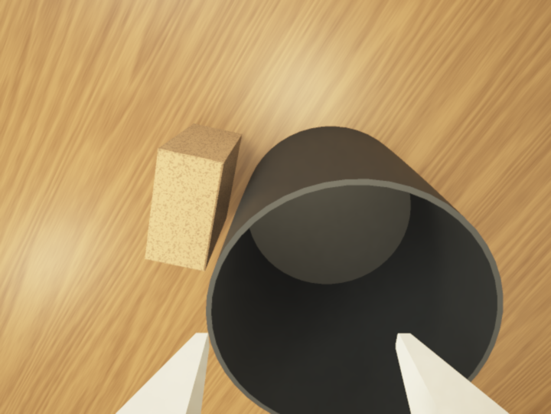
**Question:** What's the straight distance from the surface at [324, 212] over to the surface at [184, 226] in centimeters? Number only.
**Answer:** 10.7

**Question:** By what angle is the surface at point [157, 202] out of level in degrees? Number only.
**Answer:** 1

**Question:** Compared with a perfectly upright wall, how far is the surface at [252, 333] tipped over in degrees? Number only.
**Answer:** 1

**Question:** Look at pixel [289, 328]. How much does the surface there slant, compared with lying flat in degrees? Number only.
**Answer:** 89

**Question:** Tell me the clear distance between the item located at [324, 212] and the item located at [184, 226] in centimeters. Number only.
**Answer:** 0.8

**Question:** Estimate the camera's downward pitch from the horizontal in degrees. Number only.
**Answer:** 70

